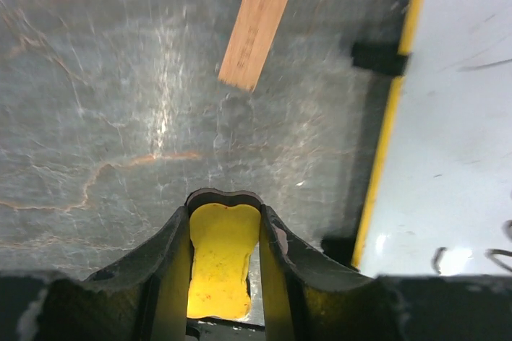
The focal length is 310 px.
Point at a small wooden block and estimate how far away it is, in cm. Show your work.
Position in the image: (259, 14)
Opposite edges: (231, 33), (269, 46)
Apparent size = √((269 − 231)² + (46 − 33)²) = 40 px
True size ≈ 2.4 cm
Depth = focal length × true size ÷ apparent size = 310 × 2.4 ÷ 40 = 18.6 cm
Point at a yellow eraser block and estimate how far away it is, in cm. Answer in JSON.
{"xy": [223, 225], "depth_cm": 14.0}
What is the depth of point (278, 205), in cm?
25.0
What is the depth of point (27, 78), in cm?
20.8
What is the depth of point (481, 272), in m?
0.187
